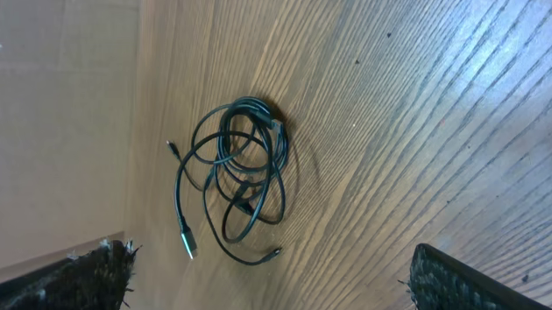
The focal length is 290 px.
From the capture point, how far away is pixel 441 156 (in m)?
0.211

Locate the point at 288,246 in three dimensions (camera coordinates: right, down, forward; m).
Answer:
(0.016, 0.116, 0.362)

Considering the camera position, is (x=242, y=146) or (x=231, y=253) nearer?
(x=242, y=146)

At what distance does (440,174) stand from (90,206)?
0.962 meters

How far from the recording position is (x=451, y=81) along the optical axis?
0.196 metres

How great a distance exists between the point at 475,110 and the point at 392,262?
0.147m

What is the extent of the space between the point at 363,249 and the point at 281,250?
0.413 feet

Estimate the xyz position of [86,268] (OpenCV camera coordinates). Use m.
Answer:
(-0.049, 0.029, 0.073)

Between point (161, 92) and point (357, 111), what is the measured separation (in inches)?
16.96

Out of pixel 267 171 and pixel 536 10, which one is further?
pixel 267 171

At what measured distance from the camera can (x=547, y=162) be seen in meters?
0.169

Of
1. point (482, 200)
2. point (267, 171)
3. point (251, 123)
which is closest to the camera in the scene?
point (482, 200)

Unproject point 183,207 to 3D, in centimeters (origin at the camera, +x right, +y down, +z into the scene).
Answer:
(-19.0, 10.9, 58.4)

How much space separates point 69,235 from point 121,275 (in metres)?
1.041

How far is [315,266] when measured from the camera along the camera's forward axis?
0.333 m

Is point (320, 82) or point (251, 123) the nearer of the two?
point (320, 82)

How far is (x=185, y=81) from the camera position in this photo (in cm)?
47.3

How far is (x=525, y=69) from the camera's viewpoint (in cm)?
16.8

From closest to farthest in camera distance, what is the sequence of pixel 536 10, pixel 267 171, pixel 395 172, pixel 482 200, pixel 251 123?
1. pixel 536 10
2. pixel 482 200
3. pixel 395 172
4. pixel 267 171
5. pixel 251 123

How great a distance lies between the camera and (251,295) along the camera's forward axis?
1.488ft

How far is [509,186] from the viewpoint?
0.184 m

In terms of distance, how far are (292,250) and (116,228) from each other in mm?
906

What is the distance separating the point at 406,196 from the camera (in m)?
0.237
